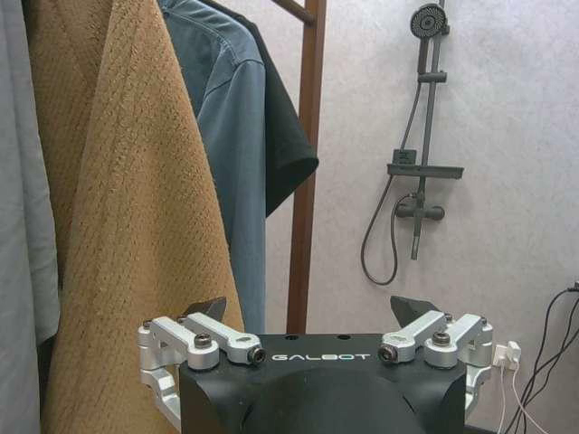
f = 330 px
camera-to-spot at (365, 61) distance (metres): 1.42
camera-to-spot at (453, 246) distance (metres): 1.36
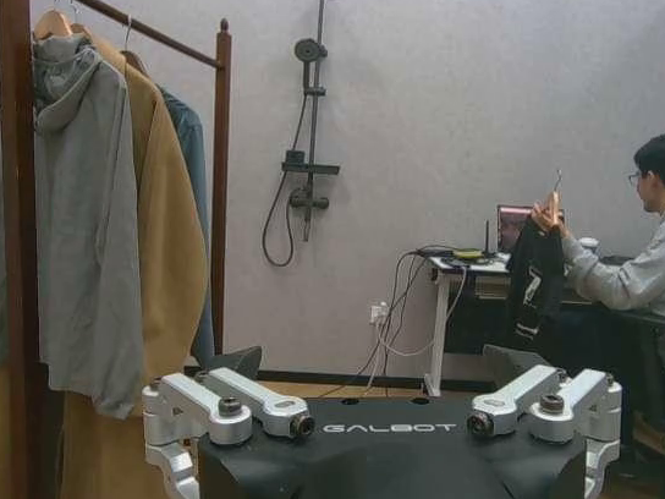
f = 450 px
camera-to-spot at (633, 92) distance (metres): 2.21
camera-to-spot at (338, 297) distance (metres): 2.32
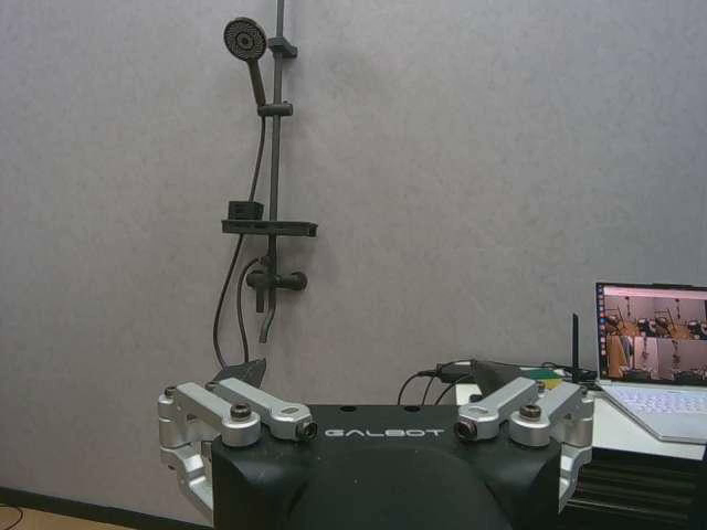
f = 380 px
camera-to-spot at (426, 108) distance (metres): 1.17
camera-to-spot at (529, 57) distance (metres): 1.12
